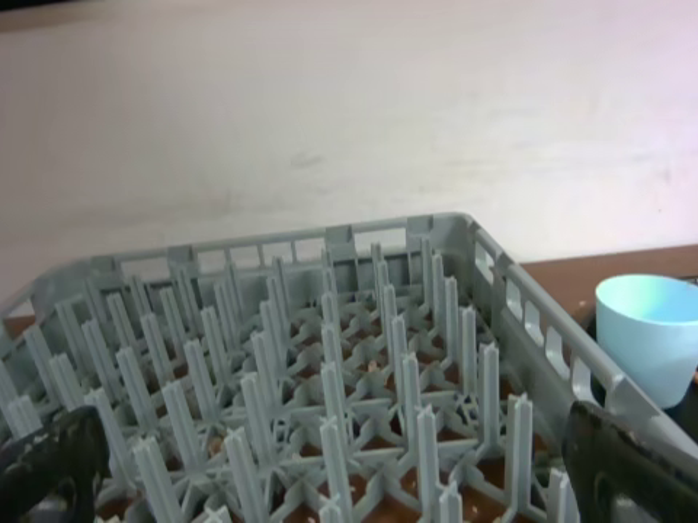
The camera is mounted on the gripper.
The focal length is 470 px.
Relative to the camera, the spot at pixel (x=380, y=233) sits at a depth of 57.4 centimeters.
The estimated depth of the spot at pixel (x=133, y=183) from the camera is 60.6 centimeters.
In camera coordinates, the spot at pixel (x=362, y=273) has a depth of 58.0 centimeters.
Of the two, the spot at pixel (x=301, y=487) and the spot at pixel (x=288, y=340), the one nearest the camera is the spot at pixel (x=301, y=487).
